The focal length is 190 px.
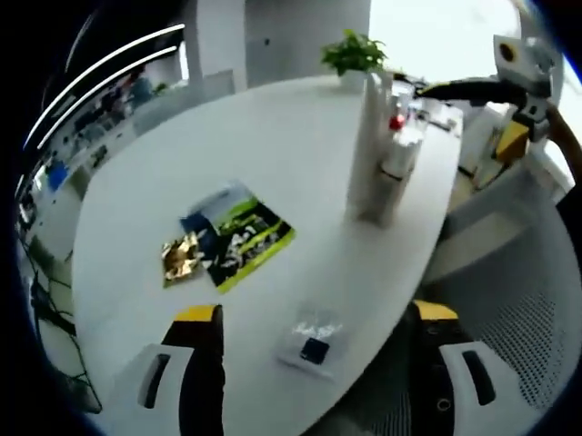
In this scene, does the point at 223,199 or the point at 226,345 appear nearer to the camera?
the point at 226,345

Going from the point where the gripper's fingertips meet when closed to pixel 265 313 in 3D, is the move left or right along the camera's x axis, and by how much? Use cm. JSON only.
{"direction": "left", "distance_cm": 4.2}

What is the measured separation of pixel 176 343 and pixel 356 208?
227 mm

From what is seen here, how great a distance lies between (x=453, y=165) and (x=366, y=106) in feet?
1.269

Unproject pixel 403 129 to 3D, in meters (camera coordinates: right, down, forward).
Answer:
(0.107, -0.108, 0.185)

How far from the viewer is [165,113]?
0.732 m

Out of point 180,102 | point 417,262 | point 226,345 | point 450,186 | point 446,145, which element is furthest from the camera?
point 180,102

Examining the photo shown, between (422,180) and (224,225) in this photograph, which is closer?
(224,225)

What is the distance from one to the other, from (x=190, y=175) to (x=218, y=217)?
160 millimetres

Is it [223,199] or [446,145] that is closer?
[223,199]

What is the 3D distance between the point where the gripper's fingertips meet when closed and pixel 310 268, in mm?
83

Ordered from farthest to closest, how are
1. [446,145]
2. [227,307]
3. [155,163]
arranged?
[446,145], [155,163], [227,307]

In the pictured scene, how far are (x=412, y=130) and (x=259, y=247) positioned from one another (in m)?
0.229

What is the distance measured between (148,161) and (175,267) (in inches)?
17.13

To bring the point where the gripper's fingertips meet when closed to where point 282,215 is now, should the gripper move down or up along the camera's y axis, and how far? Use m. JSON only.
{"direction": "up", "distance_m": 0.061}

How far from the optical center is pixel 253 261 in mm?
212

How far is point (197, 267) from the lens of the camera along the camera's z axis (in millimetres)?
204

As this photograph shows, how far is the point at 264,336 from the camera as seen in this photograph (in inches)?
6.28

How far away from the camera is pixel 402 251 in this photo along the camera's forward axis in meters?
0.220

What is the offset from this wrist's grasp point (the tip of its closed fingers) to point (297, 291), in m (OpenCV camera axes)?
(-0.010, 0.019, 0.067)

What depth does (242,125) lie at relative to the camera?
47.9cm

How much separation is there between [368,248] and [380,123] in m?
0.141

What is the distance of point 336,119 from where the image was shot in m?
0.498

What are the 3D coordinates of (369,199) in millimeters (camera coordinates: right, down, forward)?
(71, -29, 222)

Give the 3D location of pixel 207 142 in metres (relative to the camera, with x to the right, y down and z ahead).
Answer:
(-0.268, -0.215, 0.424)

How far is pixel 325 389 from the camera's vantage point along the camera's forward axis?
0.126 metres

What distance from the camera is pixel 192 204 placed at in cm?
27.4
